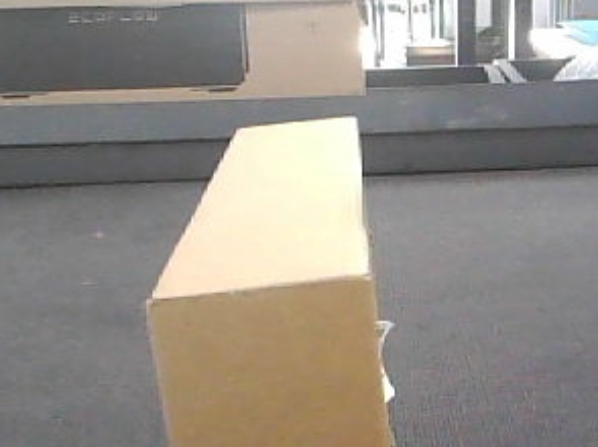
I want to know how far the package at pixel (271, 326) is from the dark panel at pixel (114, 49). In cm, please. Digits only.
78.4
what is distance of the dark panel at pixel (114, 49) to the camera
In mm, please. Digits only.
986
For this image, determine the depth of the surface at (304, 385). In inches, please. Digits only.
9.8
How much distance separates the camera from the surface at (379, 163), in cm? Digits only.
97.8
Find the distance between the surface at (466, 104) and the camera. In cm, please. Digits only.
95.7
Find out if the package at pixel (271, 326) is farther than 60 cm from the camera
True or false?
False.
